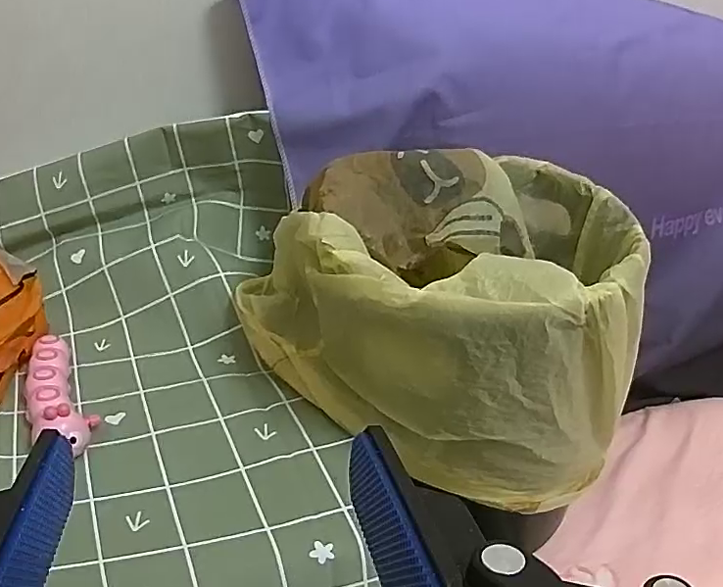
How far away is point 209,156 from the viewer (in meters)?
0.532

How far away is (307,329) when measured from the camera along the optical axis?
425 millimetres

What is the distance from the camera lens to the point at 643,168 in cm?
63.5

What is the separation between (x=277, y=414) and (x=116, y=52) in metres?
0.371

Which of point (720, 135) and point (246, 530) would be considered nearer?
point (246, 530)

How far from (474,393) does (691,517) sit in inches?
15.35

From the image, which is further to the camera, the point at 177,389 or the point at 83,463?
the point at 177,389

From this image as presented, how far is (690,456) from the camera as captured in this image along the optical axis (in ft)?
1.992

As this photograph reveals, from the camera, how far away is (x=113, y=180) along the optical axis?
511 millimetres

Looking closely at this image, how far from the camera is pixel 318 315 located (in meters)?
0.378

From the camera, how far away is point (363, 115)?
1.661ft

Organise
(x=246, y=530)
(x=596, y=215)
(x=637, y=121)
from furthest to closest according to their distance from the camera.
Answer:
1. (x=637, y=121)
2. (x=596, y=215)
3. (x=246, y=530)

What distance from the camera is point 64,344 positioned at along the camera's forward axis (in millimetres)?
423

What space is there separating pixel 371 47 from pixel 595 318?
0.330 metres

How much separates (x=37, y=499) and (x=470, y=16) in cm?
56.6

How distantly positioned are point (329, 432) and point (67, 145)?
1.241 feet

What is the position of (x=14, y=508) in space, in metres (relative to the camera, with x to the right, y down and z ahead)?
(-0.053, 0.035, 0.080)

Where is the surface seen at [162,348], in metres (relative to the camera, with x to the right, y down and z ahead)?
(-0.160, 0.045, 0.468)

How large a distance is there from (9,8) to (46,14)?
0.037 metres

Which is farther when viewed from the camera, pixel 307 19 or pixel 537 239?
pixel 307 19

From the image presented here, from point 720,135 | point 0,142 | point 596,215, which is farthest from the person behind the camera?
point 720,135

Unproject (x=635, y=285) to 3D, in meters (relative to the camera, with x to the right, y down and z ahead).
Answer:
(0.159, -0.004, 0.323)

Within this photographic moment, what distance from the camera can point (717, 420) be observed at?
67.6cm
